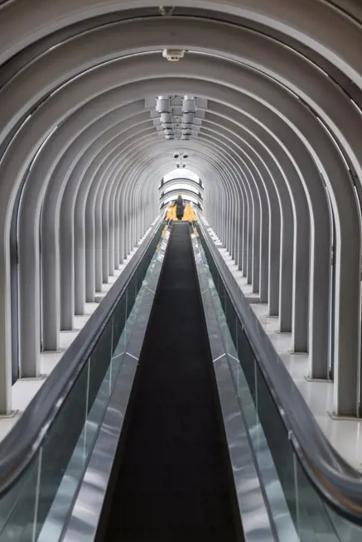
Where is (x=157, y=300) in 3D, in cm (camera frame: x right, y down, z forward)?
(-50, 64, 1583)

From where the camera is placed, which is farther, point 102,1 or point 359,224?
point 359,224

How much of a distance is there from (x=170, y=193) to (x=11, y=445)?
2025 inches

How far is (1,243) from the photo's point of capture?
24.2 feet

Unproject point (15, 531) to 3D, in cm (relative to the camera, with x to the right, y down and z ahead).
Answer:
(-100, 157, 442)

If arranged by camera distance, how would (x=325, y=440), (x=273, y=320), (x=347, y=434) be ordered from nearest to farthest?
(x=325, y=440) → (x=347, y=434) → (x=273, y=320)

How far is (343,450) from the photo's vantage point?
6.58 m

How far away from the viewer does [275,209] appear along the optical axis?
41.7 ft

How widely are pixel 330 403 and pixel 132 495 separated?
95.4 inches

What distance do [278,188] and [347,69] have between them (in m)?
6.50

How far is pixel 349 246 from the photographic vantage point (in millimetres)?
7518

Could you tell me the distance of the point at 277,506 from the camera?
225 inches

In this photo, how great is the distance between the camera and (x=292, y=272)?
1099cm

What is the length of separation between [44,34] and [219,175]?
63.0 ft

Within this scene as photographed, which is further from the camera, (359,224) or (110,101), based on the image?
(110,101)

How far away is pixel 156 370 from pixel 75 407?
4142 mm

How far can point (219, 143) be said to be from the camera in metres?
16.2

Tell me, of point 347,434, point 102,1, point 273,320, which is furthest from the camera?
point 273,320

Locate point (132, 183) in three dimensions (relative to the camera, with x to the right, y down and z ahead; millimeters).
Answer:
(-1480, -2659, 22315)

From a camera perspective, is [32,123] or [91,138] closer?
[32,123]

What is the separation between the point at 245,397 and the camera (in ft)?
26.8

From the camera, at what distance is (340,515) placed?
398cm

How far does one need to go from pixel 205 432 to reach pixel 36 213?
10.7 ft
